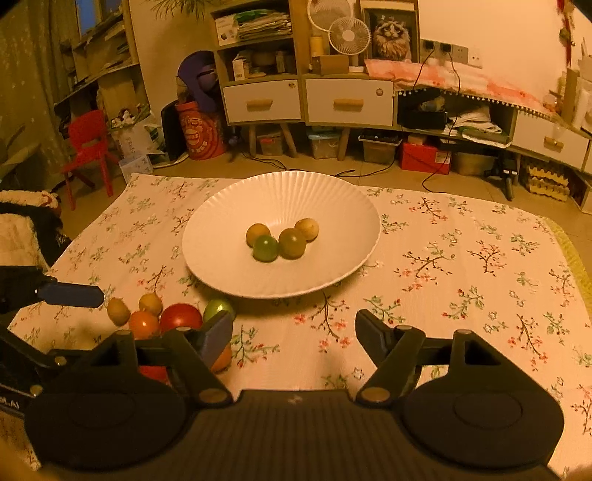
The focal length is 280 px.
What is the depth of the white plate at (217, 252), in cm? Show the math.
Physical span ≈ 20.6 cm
Opposite edges: (182, 248), (380, 221)
Apparent span = √((380 − 182)² + (248 − 221)²) = 200 px
Depth = focal length × physical span ÷ apparent span = 280 × 20.6 ÷ 200 = 28.8 cm
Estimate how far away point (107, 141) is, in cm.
134.7
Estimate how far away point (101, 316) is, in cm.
26.1
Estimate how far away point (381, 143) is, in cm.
106.0
